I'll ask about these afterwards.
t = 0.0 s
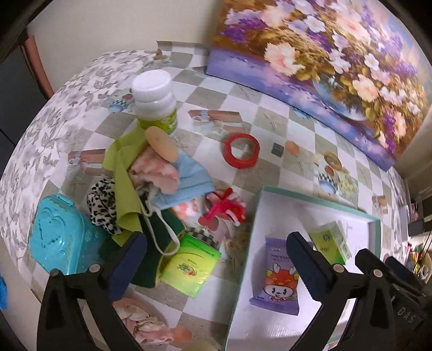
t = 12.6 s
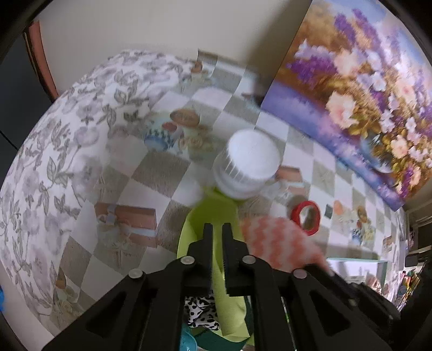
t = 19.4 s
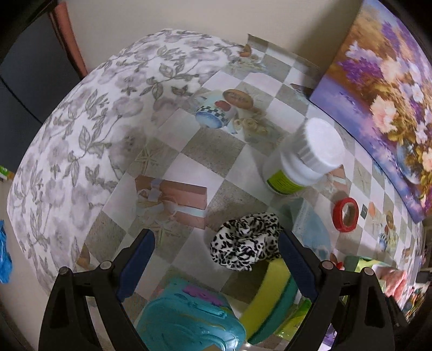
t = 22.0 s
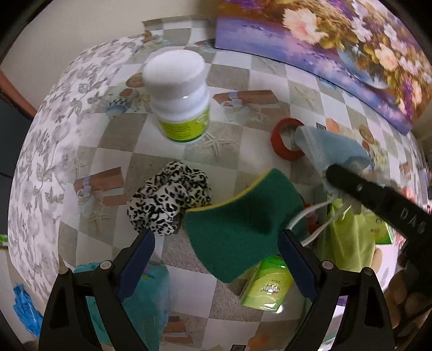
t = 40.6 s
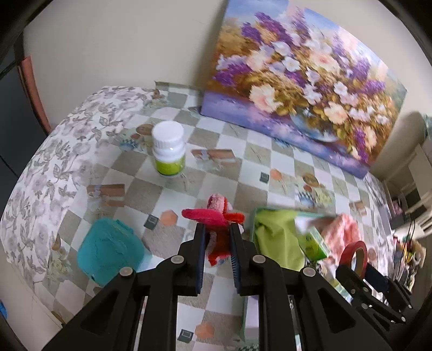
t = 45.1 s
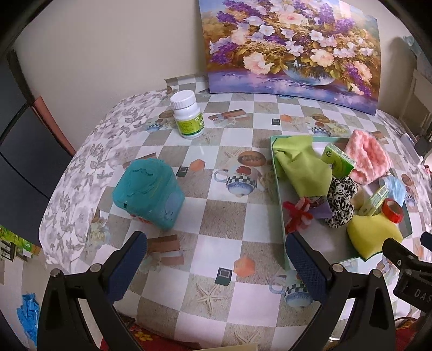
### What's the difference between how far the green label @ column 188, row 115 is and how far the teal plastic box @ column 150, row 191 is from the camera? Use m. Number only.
0.110

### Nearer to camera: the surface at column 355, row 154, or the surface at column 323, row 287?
surface at column 323, row 287

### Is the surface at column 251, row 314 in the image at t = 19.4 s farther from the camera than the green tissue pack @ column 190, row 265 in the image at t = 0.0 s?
No

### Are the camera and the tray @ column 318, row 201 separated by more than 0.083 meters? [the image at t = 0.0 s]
Yes

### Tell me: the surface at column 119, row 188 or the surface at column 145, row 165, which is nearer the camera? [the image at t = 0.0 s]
surface at column 119, row 188

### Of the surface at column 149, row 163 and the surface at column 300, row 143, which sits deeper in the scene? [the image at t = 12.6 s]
surface at column 300, row 143

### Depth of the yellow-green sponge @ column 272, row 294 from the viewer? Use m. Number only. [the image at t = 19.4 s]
0.119

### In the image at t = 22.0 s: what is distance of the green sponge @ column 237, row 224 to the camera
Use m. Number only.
0.122

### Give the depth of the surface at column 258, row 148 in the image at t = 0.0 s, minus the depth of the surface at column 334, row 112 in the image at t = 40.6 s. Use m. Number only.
-0.088

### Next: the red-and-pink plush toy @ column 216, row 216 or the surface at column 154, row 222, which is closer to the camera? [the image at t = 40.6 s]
red-and-pink plush toy @ column 216, row 216

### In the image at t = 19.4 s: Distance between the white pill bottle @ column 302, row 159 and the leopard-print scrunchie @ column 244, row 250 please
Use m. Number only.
0.098

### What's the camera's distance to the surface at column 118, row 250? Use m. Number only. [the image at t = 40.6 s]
0.152

